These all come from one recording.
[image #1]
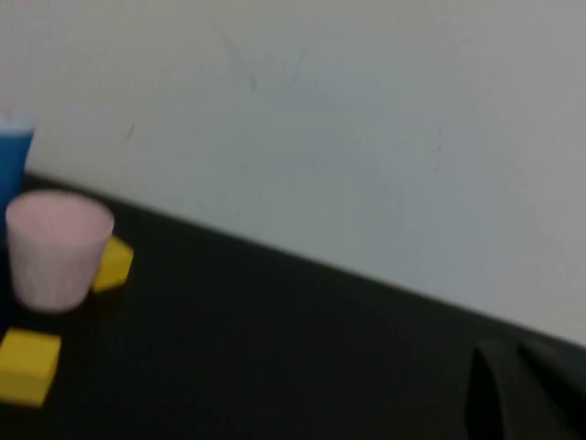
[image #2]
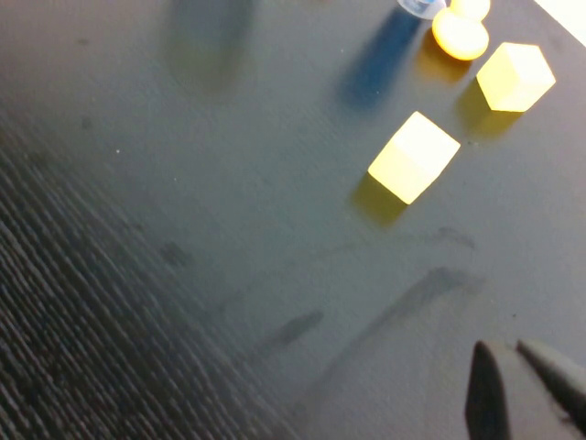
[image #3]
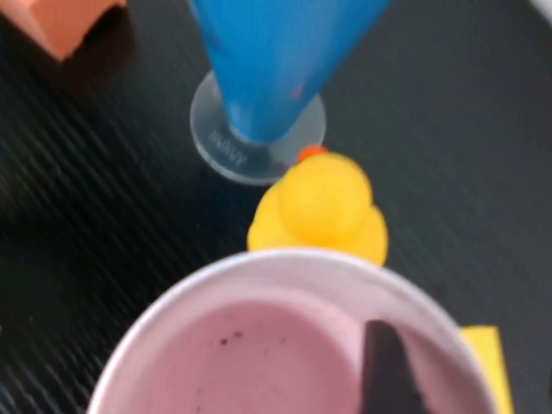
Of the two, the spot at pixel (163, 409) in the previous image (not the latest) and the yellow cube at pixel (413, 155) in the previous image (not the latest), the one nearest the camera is the spot at pixel (163, 409) in the previous image (not the latest).
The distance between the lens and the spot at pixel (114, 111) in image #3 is 23.5 centimetres.
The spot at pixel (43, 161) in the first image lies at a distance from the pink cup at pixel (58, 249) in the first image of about 27.3 centimetres.
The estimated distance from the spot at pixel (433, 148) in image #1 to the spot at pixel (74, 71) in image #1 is 41.9 centimetres.
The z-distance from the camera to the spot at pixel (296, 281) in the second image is 32.1 centimetres.
